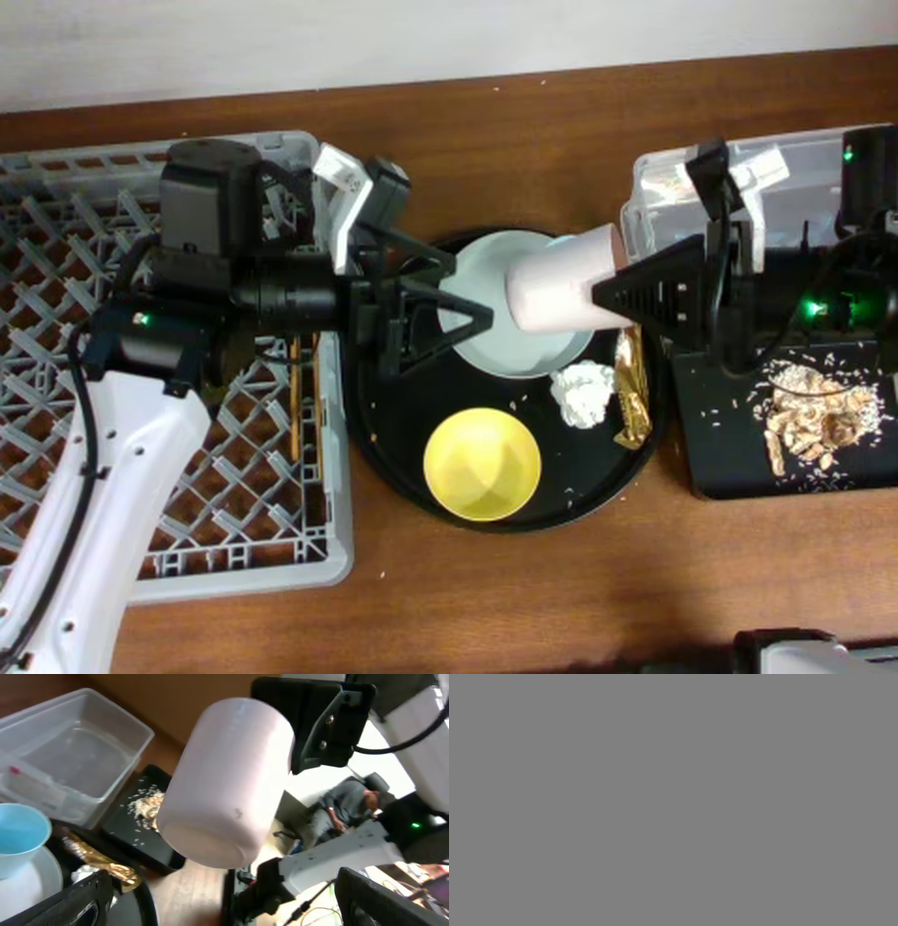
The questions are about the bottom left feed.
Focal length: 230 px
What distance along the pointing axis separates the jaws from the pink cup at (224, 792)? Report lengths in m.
0.027 m
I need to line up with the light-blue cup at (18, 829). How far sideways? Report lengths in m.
0.274 m left
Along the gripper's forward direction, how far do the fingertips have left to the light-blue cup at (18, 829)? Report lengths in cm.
18.0 cm
